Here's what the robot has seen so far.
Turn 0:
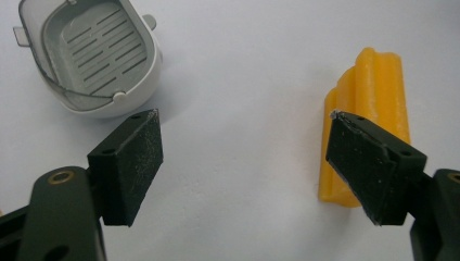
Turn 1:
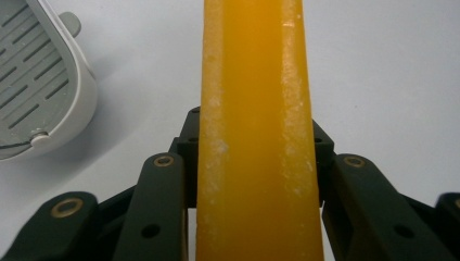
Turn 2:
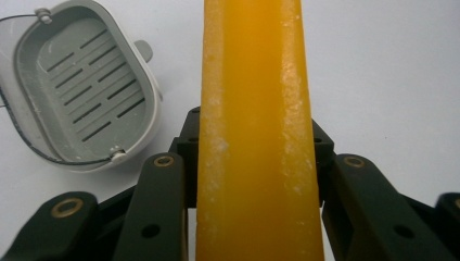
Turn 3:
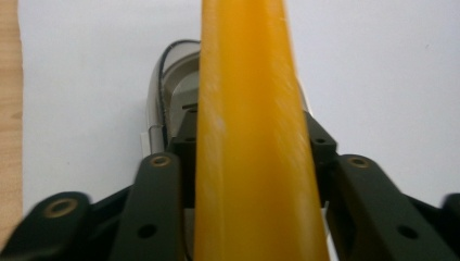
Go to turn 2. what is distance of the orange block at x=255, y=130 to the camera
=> ~7.4cm.
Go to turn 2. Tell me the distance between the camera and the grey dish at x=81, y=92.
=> ~17.6cm.
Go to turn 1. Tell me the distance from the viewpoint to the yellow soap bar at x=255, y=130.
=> ~7.5cm.
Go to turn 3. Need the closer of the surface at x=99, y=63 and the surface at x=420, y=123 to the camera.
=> The surface at x=99, y=63.
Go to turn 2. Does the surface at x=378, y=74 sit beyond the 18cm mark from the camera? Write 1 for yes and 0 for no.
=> 1
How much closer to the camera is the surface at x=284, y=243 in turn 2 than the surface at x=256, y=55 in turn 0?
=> 19.3cm.
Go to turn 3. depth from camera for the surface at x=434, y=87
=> ~22.8cm.
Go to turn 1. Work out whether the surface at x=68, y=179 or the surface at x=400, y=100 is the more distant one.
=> The surface at x=400, y=100.
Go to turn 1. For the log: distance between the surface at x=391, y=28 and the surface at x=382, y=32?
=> ~1.1cm.
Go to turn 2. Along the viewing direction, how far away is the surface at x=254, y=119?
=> ~7.5cm.
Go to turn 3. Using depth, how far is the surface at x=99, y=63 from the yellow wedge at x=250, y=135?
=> ~14.6cm.
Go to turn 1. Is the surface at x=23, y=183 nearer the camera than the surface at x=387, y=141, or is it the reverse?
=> The surface at x=23, y=183.
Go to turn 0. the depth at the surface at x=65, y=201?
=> ~6.1cm.
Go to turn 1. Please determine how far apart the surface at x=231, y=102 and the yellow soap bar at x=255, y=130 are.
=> ~1.2cm.
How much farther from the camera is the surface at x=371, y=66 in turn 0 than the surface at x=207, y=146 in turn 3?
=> 9.5cm.
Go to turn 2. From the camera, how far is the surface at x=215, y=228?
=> ~6.7cm.
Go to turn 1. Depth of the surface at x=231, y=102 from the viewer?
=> ~7.7cm.
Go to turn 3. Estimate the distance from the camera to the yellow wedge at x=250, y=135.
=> ~7.3cm.
